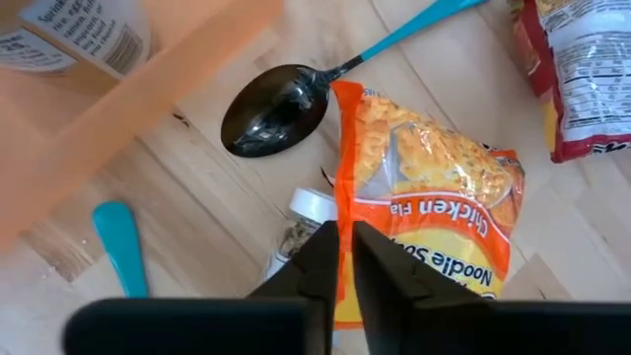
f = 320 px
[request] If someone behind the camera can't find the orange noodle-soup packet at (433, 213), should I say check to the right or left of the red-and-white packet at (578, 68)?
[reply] left
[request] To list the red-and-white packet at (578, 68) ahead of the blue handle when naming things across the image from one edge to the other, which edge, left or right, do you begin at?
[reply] right
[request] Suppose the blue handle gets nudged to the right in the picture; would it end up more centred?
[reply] no
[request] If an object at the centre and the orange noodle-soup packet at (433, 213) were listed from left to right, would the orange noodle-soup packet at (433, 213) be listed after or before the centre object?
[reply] after
